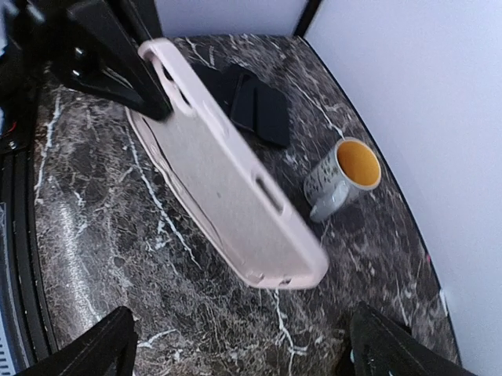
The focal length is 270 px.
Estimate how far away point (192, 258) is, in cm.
38.0
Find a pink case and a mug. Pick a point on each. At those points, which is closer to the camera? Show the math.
Pink case: at (208, 164), depth ≈ 13.4 cm
Mug: at (333, 178), depth ≈ 38.1 cm
Comparison: 13.4 < 38.1
Closer to the camera: pink case
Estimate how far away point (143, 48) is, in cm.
11.5
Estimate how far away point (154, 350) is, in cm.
30.9
